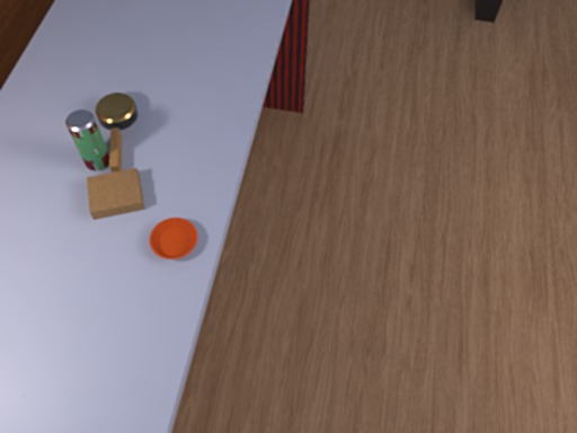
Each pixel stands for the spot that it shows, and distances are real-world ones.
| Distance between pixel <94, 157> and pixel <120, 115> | 12.4 centimetres |
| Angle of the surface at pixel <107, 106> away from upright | 90° |
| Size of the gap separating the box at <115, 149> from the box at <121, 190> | 1.0 centimetres |
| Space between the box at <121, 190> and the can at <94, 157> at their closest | 2.9 centimetres |
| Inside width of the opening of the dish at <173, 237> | 8.2 centimetres |
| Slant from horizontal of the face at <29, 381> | 0° |
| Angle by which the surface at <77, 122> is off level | 2° |
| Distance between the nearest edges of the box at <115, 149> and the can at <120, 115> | 1.6 centimetres |
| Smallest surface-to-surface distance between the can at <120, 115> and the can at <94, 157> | 5.5 centimetres |
